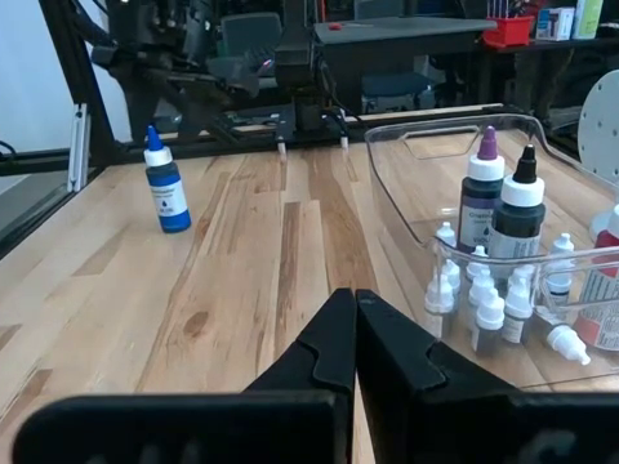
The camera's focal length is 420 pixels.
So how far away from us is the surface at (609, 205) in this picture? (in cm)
45.7 cm

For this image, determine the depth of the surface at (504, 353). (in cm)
28.4 cm

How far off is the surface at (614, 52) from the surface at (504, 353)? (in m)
3.527 m

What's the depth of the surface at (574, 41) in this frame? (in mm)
2536 mm

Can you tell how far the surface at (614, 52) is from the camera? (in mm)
2860 mm

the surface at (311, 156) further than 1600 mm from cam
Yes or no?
No

